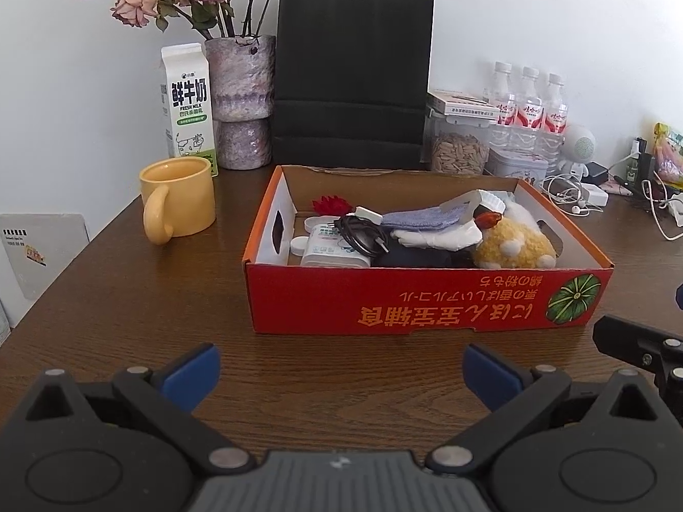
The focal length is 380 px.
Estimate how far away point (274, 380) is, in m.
0.272
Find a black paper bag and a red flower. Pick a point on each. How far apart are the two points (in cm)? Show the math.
Black paper bag: at (354, 75), depth ≈ 57.7 cm
Red flower: at (331, 204), depth ≈ 45.1 cm
Gap across the image ≈ 23.5 cm
Depth gap = 57.7 − 45.1 = 12.6 cm
Straight-line distance = √(gap across the image² + depth gap²) = √(23.5² + 12.6²) = 26.7 cm
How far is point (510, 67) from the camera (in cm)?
62.2
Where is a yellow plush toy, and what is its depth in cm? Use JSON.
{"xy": [515, 246], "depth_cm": 33.1}
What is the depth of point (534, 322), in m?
0.314
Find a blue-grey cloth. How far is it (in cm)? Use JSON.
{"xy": [426, 218], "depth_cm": 36.1}
